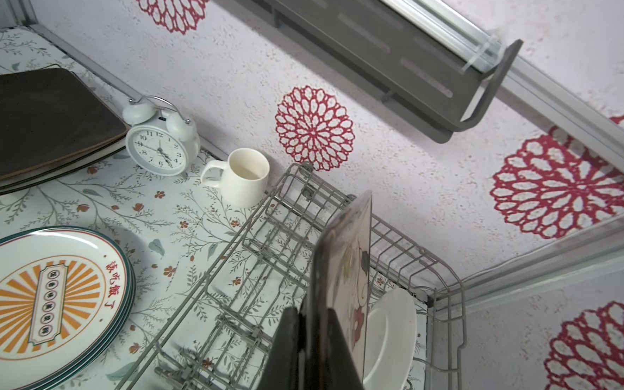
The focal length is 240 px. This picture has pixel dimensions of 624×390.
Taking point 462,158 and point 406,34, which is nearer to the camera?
point 406,34

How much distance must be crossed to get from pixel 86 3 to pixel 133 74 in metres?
0.139

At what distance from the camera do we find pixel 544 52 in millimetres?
277

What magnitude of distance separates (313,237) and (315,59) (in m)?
0.334

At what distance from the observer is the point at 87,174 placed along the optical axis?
41.4 centimetres

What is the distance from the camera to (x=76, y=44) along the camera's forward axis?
1.864 feet

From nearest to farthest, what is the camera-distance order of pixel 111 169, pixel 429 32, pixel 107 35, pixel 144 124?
pixel 429 32, pixel 144 124, pixel 111 169, pixel 107 35

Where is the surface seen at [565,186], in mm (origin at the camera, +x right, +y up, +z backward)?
(377, 13, -355)

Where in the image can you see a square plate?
(348, 259)

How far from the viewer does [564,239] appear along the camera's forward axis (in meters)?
0.398

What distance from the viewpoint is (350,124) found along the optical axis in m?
0.432

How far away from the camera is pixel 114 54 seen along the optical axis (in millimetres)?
542

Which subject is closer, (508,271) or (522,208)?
(522,208)

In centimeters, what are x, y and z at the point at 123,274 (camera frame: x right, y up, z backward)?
(-26.8, -10.5, -33.6)

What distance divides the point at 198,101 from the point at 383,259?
1.830 feet

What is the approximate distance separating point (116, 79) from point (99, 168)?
28.2 cm

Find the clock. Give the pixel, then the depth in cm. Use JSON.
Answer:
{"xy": [160, 146], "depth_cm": 42.1}

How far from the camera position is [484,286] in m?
0.489

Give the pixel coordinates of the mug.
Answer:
[245, 178]

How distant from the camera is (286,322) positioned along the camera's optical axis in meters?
0.086
